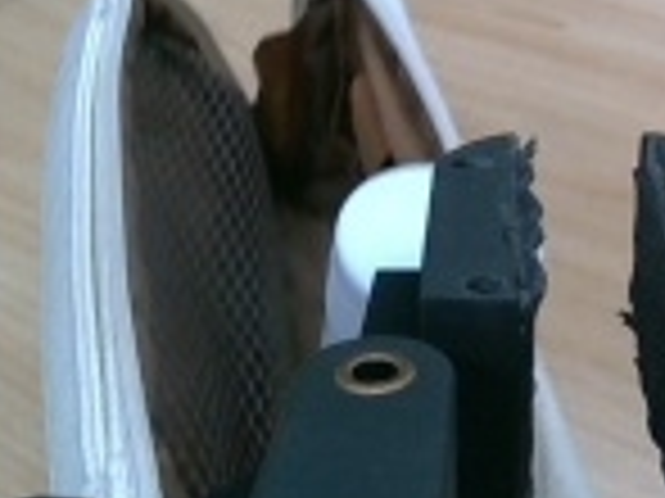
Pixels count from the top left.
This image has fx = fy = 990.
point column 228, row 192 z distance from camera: 0.24 metres.
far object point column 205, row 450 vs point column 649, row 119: Point column 649, row 119.
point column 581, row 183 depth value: 0.30 metres.
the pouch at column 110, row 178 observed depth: 0.17 metres.
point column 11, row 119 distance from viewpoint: 0.39 metres.
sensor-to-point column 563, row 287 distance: 0.28 metres.
